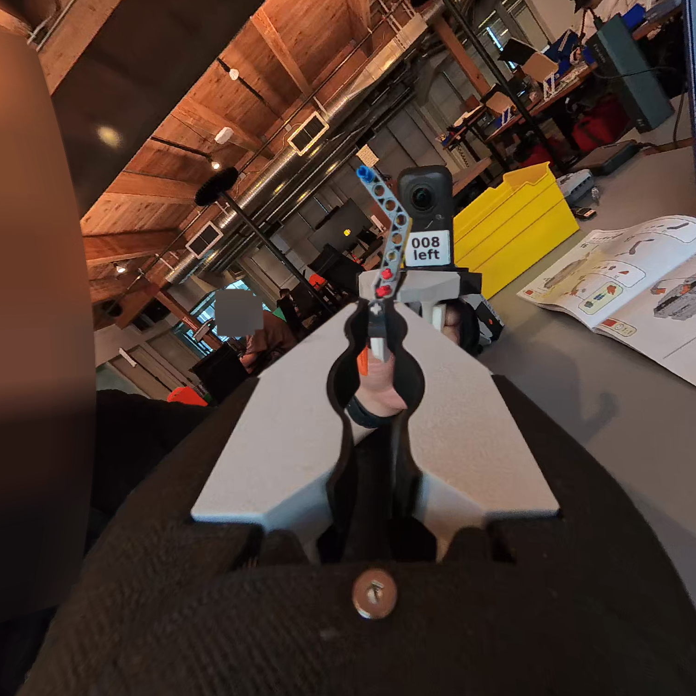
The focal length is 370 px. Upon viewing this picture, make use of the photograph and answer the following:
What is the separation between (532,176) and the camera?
0.514m

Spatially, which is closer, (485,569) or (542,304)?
(485,569)

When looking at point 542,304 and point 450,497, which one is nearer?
point 450,497

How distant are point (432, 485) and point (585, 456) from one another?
3.2 centimetres

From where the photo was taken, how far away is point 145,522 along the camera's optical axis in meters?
0.067

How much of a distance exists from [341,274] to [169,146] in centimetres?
424.0

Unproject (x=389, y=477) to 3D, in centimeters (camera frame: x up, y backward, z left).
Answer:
(-12.6, -36.5, -4.3)

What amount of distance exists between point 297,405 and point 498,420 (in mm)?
45

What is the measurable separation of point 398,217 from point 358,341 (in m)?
0.068

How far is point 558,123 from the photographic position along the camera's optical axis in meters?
3.201

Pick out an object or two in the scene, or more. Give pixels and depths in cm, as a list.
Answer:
- bent grey beam (399, 227): 16.3 cm
- open instruction booklet (687, 304): 23.6 cm

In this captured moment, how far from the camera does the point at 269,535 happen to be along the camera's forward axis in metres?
0.063

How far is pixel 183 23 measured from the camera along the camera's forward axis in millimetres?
2519

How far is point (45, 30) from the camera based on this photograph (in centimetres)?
252.9

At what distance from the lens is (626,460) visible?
19.9 cm

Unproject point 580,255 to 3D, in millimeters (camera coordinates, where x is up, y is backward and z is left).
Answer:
(111, -417, -281)

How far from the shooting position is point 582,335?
1.016ft
